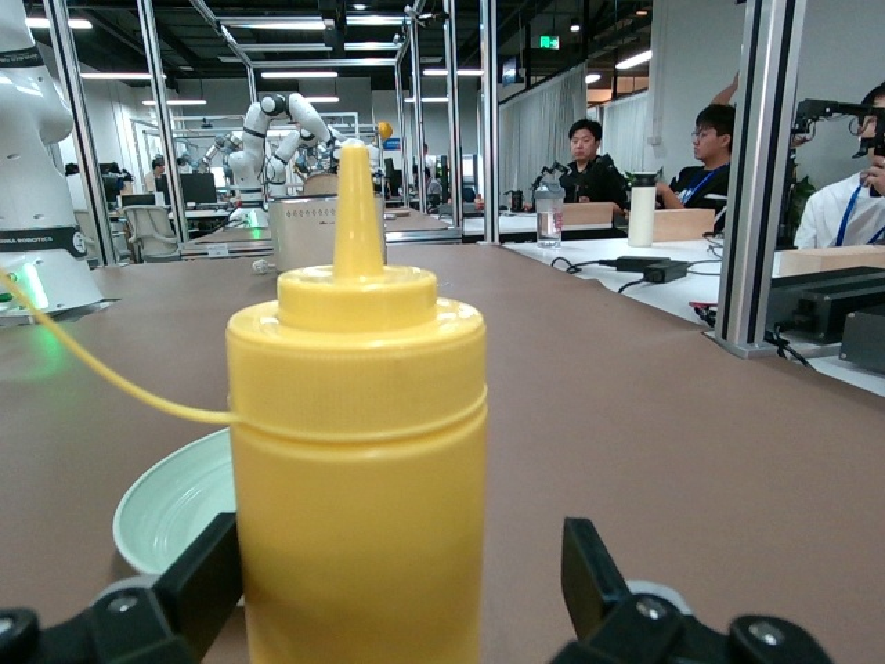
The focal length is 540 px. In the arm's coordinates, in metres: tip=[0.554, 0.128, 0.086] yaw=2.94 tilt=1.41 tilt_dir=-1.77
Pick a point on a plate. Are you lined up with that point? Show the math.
Plate: at (173, 501)
Spot straight below the gripper: below the picture
Error right in the picture ≈ -0.159 m
Error up in the picture ≈ 0.148 m
Picture right, in the arm's axes = (cos(yaw), sin(yaw)) = (cos(2.94), sin(2.94)) = (-0.980, 0.200)
Picture up, in the arm's axes = (-sin(yaw), cos(yaw)) = (-0.200, -0.980)
Move = error right * picture right + error up * picture up = -0.159 * (-0.980, 0.200) + 0.148 * (-0.200, -0.980) = (0.126, -0.177) m
Target = tip + move = (0.554, 0.128) + (0.126, -0.177) = (0.680, -0.049) m
Distance to move = sqrt(0.126^2 + (-0.177)^2) = 0.217 m
Lined up (within 0.02 m)? 0.217 >= 0.02, so no
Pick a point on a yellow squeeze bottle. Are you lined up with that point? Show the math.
Yellow squeeze bottle: at (357, 372)
Spot straight below the gripper: below the picture
Error right in the picture ≈ -0.003 m
Error up in the picture ≈ -0.050 m, ignoring height (the point only appears above the landing spot because of the viewpoint)
Picture right, in the arm's axes = (cos(yaw), sin(yaw)) = (cos(2.94), sin(2.94)) = (-0.980, 0.200)
Picture up, in the arm's axes = (-sin(yaw), cos(yaw)) = (-0.200, -0.980)
Move = error right * picture right + error up * picture up = -0.003 * (-0.980, 0.200) + (-0.050) * (-0.200, -0.980) = (0.013, 0.048) m
Target = tip + move = (0.554, 0.128) + (0.013, 0.048) = (0.567, 0.176) m
Distance to move = sqrt(0.013^2 + 0.048^2) = 0.050 m
Lined up (within 0.02 m)? 0.050 >= 0.02, so no
